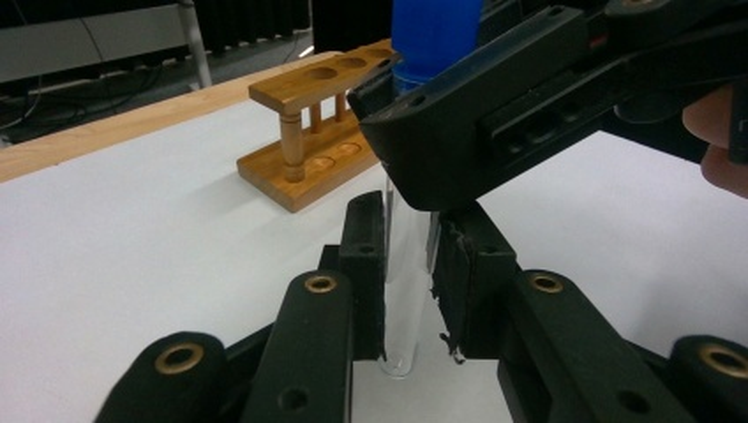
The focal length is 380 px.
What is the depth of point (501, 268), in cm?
7.5
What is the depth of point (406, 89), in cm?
7.4
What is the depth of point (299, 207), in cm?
27.8
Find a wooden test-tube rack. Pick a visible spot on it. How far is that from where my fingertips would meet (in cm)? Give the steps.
Where the fingertips would meet: at (406, 237), depth ≈ 11.4 cm
Wooden test-tube rack: at (320, 154), depth ≈ 31.0 cm
Forward = object depth - fingertip depth = 31.0 - 11.4 = 19.6 cm
Right of the fingertips ≈ -5.3 cm
Down from the fingertips ≈ -5.5 cm
Straight-line distance = √(forward² + right² + down²) = √(19.6² + (-5.3)² + (-5.5)²) = 21.0 cm
